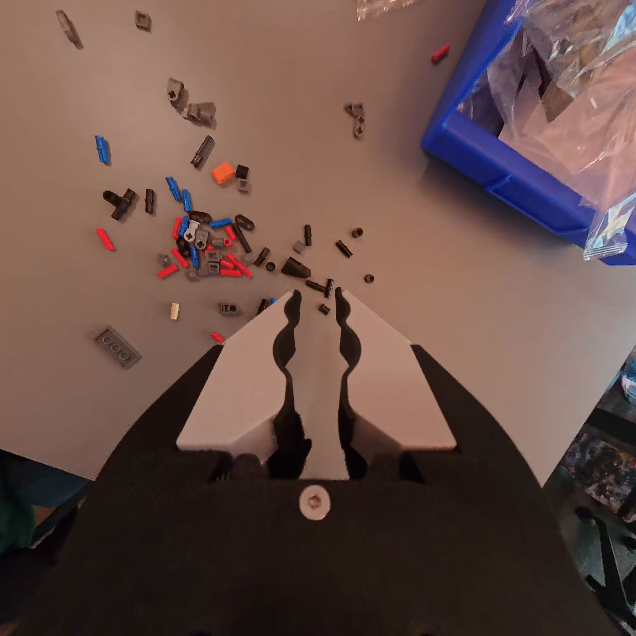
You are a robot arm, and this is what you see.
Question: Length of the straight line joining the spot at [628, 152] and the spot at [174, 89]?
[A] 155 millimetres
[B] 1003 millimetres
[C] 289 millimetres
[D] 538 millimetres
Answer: C

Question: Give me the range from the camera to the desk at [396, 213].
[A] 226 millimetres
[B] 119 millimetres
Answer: A

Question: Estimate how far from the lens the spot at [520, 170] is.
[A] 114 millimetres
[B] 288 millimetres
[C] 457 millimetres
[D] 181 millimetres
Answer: D

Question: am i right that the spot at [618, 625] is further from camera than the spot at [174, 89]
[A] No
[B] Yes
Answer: B

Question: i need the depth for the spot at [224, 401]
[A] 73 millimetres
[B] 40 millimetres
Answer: A

